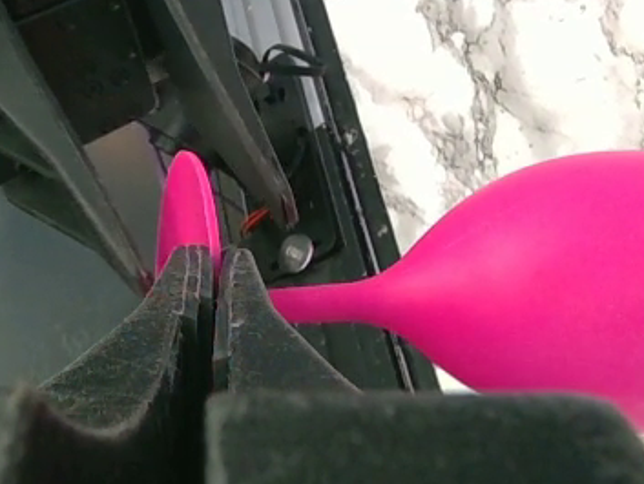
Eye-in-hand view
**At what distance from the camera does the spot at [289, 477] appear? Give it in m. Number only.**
0.031

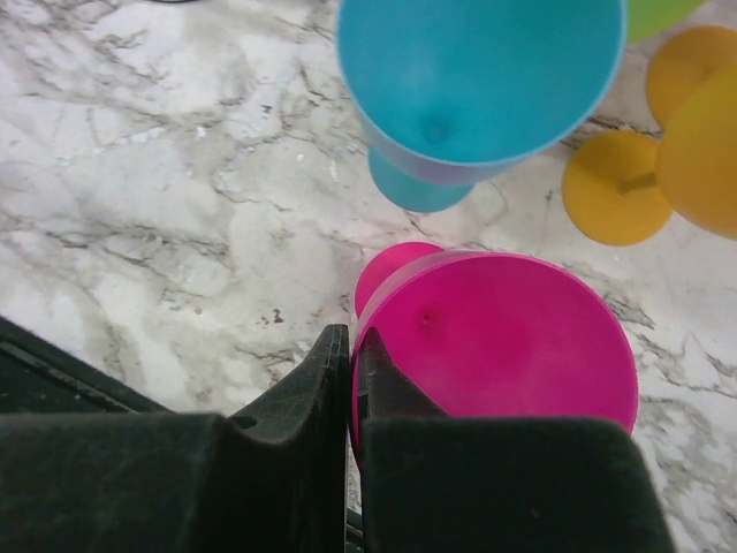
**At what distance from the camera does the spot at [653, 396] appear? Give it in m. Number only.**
0.299

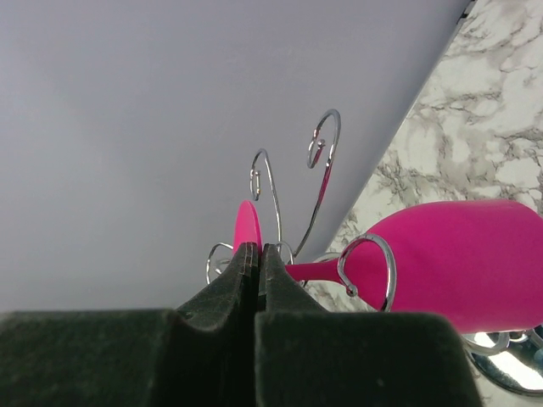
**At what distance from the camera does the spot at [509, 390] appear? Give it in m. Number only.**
0.370

